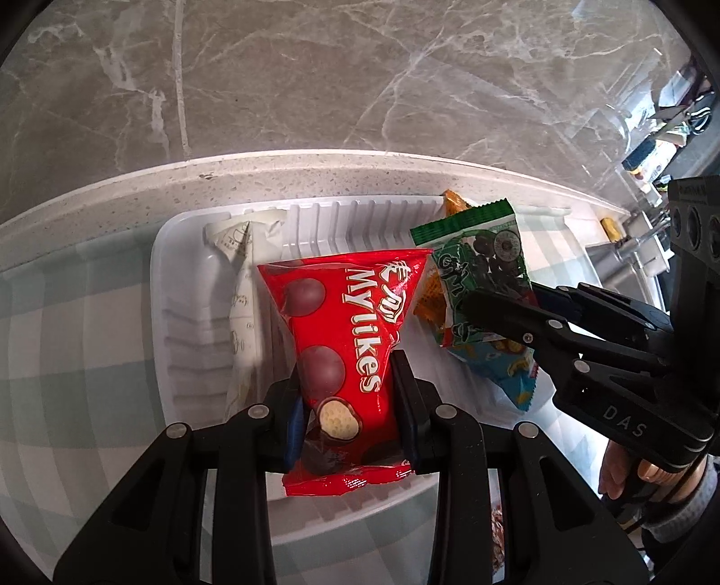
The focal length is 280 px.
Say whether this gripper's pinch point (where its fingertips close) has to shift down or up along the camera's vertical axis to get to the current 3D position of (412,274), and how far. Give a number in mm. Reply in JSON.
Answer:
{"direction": "up", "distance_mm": 41}

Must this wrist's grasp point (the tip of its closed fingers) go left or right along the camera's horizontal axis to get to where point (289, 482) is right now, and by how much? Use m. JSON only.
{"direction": "left", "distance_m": 0.022}

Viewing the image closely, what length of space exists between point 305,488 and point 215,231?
0.165 m

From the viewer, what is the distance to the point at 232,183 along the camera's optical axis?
0.170 m

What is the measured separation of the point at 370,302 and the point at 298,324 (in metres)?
0.027

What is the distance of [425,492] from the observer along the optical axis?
16.7 centimetres

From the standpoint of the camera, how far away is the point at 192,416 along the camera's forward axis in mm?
131

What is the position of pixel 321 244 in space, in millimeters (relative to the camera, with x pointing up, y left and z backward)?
(38, 27, -232)

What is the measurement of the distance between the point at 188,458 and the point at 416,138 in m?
0.248

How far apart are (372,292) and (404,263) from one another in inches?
0.77

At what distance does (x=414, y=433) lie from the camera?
71mm

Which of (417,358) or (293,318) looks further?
(417,358)

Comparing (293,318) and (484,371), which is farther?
(484,371)

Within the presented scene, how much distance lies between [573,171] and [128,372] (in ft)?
1.949

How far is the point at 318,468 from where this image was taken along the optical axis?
8.0cm

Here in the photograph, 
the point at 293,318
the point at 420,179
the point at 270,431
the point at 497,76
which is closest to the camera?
the point at 270,431

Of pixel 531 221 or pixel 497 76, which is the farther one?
pixel 531 221

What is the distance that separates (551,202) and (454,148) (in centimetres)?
26.9

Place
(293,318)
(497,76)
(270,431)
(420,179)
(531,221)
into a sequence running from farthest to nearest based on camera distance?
(531,221) > (420,179) > (497,76) > (293,318) > (270,431)

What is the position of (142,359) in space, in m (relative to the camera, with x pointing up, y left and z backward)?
(-0.049, 0.148, -0.150)

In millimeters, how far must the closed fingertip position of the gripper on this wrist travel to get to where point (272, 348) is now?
44

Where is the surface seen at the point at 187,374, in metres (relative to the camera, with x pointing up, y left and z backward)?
(-0.052, 0.103, -0.144)

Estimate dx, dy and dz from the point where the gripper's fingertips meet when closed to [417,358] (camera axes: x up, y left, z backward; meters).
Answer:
(-0.021, -0.052, -0.084)

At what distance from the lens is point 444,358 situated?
220mm

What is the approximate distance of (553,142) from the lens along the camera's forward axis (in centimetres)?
23.6

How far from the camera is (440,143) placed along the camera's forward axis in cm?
21.5

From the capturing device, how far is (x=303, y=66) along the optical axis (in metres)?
0.120
